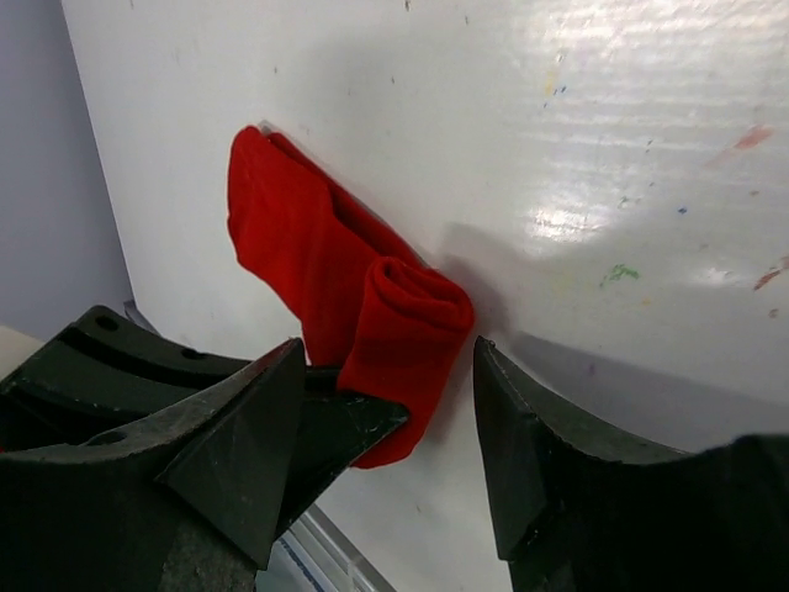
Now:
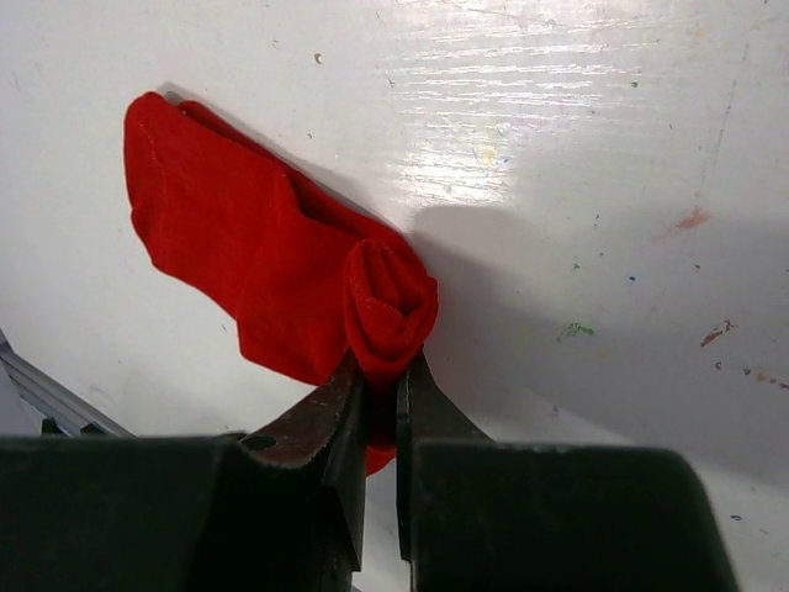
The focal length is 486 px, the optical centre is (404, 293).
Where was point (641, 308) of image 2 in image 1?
[690, 246]
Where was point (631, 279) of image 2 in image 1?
[682, 212]
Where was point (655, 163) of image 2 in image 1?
[712, 77]
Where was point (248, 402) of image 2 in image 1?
hidden
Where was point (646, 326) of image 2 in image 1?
[695, 266]
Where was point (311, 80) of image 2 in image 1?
[397, 27]
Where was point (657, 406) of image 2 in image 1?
[703, 364]
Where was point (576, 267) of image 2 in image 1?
[624, 200]
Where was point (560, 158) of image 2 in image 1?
[615, 81]
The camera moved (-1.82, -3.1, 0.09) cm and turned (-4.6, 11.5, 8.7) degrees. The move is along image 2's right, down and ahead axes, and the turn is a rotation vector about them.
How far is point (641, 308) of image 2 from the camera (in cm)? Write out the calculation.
Same point in image 1: (690, 246)
Lens distortion: small
Without the rotation = (690, 246) rotated by (4.6, -11.5, -8.7) degrees = (562, 179)
Disparity in y = 179 - 308 = -129 px
Pixels from centre = 179 - 293 = -114 px
Depth = (focal length * move down - pixels from centre * move ahead) / disparity = (486 * (-3.1) - (-114) * 0.09) / (-129) = (-1506.6 - (-10.26)) / (-129) = -1496.34 / (-129) = 11.6 cm
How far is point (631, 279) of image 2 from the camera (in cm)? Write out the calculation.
Same point in image 1: (682, 212)
Lens distortion: small
Without the rotation = (682, 212) rotated by (4.6, -11.5, -8.7) degrees = (552, 148)
Disparity in y = 148 - 279 = -131 px
Pixels from centre = 148 - 293 = -145 px
Depth = (focal length * move down - pixels from centre * move ahead) / disparity = (486 * (-3.1) - (-145) * 0.09) / (-131) = (-1506.6 - (-13.05)) / (-131) = -1493.55 / (-131) = 11.4 cm
